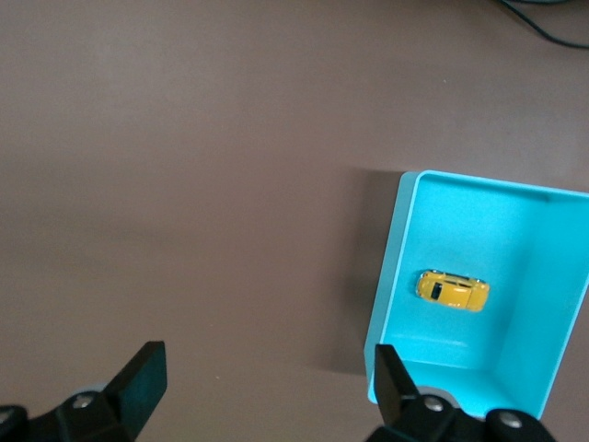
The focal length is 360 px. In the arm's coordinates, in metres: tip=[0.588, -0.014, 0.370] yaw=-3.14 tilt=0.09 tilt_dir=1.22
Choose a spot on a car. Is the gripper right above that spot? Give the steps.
Car: pixel (452, 290)
Going straight down, the gripper lands at: (294, 213)
Error right in the image ≈ 0.228 m
Error up in the image ≈ -0.108 m
Image right, in the arm's axes = (cos(yaw), sin(yaw)) = (cos(-3.14), sin(-3.14)) = (-1.000, -0.002)
Image up, in the arm's axes = (-sin(yaw), cos(yaw)) = (0.002, -1.000)
Move = error right × image right + error up × image up = 0.228 × (-1.000, -0.002) + (-0.108) × (0.002, -1.000) = (-0.228, 0.108) m
New position = tip + move = (0.588, -0.014) + (-0.228, 0.108) = (0.360, 0.094) m
Length of the move = √((-0.228)² + 0.108²) = 0.252 m
Lined up (within 0.02 m)? 0.252 ≥ 0.02, so no
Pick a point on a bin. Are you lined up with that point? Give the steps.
Bin: pixel (396, 268)
Going straight down, the gripper lands at: (294, 213)
Error right in the image ≈ 0.128 m
Error up in the image ≈ -0.052 m
Image right, in the arm's axes = (cos(yaw), sin(yaw)) = (cos(-3.14), sin(-3.14)) = (-1.000, -0.002)
Image up, in the arm's axes = (-sin(yaw), cos(yaw)) = (0.002, -1.000)
Move = error right × image right + error up × image up = 0.128 × (-1.000, -0.002) + (-0.052) × (0.002, -1.000) = (-0.128, 0.052) m
New position = tip + move = (0.588, -0.014) + (-0.128, 0.052) = (0.460, 0.038) m
Length of the move = √((-0.128)² + 0.052²) = 0.138 m
Lined up (within 0.02 m)? 0.138 ≥ 0.02, so no
